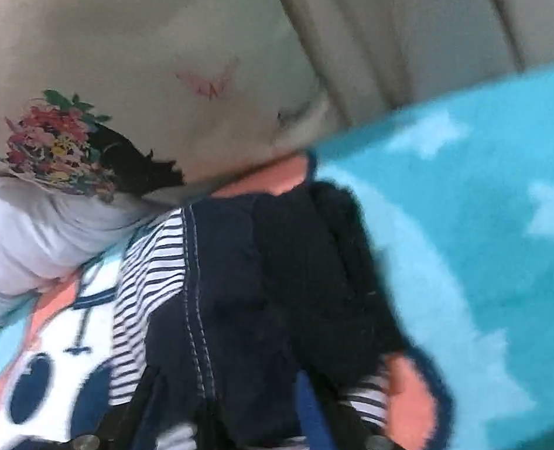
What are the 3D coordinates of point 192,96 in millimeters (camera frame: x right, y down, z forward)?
(-52, -85, 219)

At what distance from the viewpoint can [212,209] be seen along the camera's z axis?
0.590ft

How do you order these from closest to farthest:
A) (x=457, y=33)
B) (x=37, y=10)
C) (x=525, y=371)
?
(x=525, y=371) < (x=37, y=10) < (x=457, y=33)

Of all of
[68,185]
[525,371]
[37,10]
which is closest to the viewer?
[525,371]

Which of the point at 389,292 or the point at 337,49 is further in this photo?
the point at 337,49

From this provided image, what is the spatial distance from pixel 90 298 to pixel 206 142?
0.647 feet

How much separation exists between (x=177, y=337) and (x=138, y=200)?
0.680 feet

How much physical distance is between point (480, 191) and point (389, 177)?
58 millimetres

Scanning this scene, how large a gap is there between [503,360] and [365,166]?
149mm

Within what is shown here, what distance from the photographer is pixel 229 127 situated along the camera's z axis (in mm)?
249

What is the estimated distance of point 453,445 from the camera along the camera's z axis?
9.8 cm

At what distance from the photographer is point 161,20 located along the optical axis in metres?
0.174

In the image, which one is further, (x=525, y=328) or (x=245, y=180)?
(x=245, y=180)

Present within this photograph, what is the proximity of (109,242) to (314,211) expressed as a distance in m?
0.281

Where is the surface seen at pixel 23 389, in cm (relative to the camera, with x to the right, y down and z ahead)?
(-26.3, 16.5, 27.7)

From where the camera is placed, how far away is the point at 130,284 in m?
0.207

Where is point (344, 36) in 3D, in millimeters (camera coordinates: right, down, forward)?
(52, -139, 235)

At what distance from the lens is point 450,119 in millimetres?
216

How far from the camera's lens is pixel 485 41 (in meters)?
0.212

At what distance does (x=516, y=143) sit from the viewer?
0.174 meters

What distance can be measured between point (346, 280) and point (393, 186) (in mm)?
99

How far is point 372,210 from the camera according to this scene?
0.657 ft

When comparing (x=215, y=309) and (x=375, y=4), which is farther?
(x=375, y=4)
